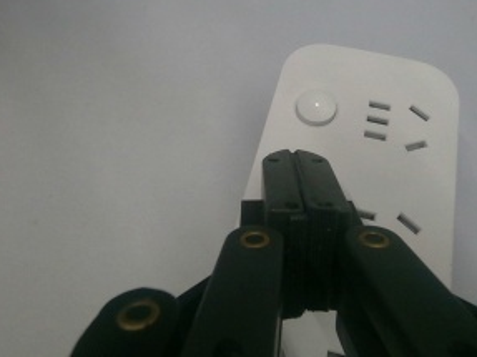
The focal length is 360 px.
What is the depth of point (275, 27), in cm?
19.0
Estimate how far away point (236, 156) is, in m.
0.159
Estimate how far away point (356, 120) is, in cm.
12.9
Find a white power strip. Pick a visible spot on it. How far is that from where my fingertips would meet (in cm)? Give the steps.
Where the fingertips would meet: at (282, 185), depth ≈ 11.2 cm
White power strip: at (364, 107), depth ≈ 13.1 cm
Forward = object depth - fingertip depth = 13.1 - 11.2 = 1.9 cm
Right of the fingertips ≈ 3.2 cm
Down from the fingertips ≈ -2.7 cm
Straight-line distance = √(forward² + right² + down²) = √(1.9² + 3.2² + (-2.7)²) = 4.6 cm
